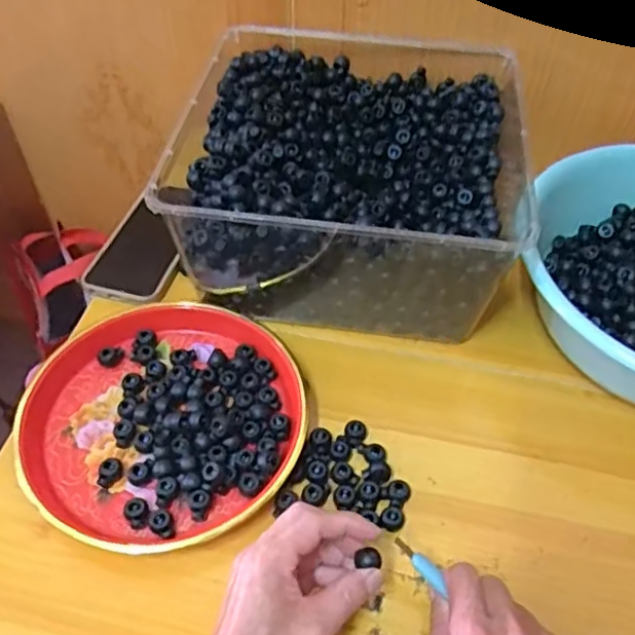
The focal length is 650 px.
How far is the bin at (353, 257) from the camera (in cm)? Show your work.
Edge pixels: (143, 194), (532, 194)
Actual size ≈ 37.6 cm
Apparent size = 532 − 143 = 389 px
Distance = focal length × actual size / apparent size = 650 × 37.6 / 389 = 62.8 cm
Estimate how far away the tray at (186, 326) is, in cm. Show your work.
Edge pixels: (12, 427), (306, 427)
Actual size ≈ 23.9 cm
Apparent size = 306 − 12 = 294 px
Distance = focal length × actual size / apparent size = 650 × 23.9 / 294 = 52.8 cm
